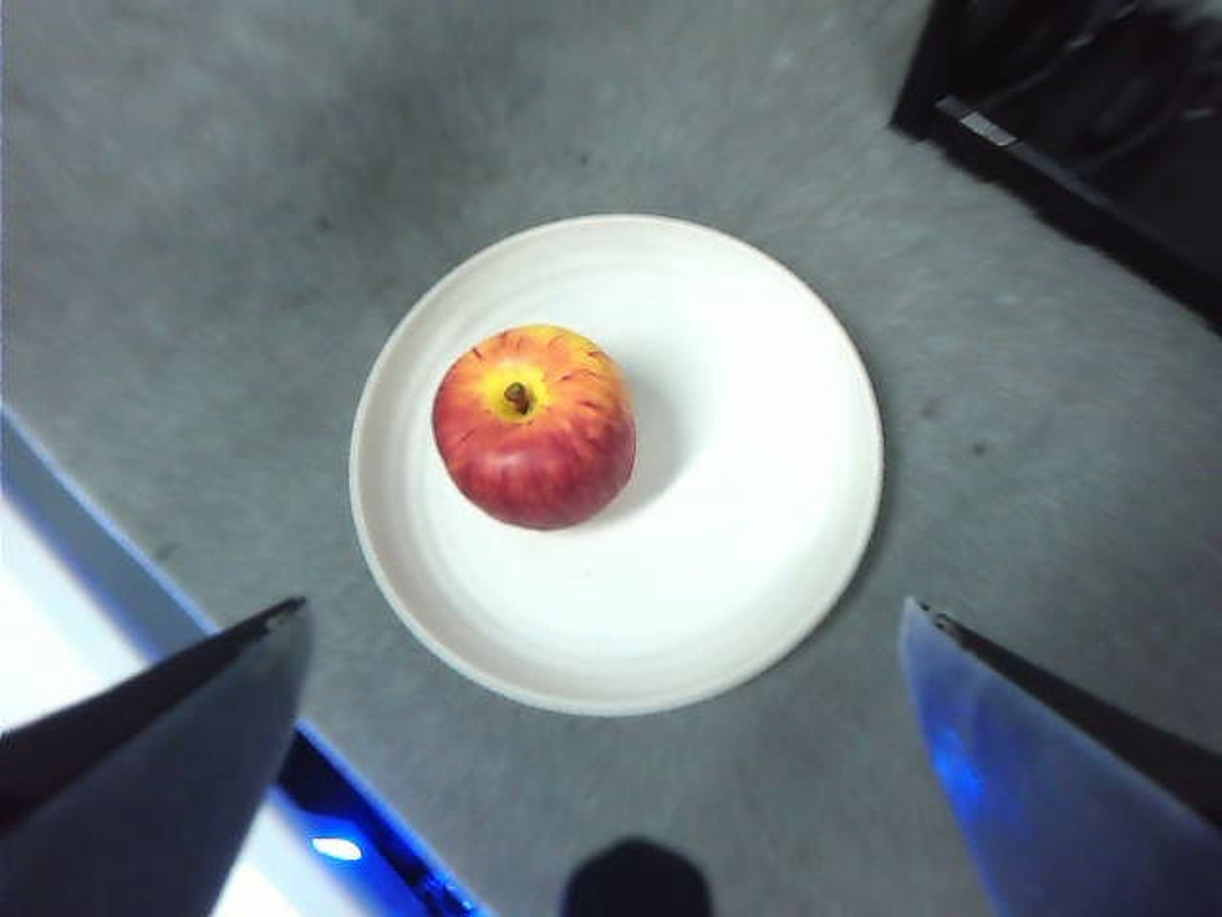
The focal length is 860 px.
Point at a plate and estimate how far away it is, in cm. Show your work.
Location: (642, 610)
Endpoints: (350, 465), (881, 465)
Apparent span = 881 - 350 = 531 px
Physical span: about 20.4 cm
Depth = focal length * physical span / apparent span = 860 * 20.4 / 531 = 33.0 cm
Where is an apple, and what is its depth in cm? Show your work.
Location: (531, 409)
Endpoints: (492, 336), (584, 521)
Apparent span = sqrt((584 - 492)^2 + (521 - 336)^2) = 207 px
Physical span: about 7.2 cm
Depth = focal length * physical span / apparent span = 860 * 7.2 / 207 = 29.9 cm
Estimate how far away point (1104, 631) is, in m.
0.322
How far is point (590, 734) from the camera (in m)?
0.319
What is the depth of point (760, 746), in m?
0.316
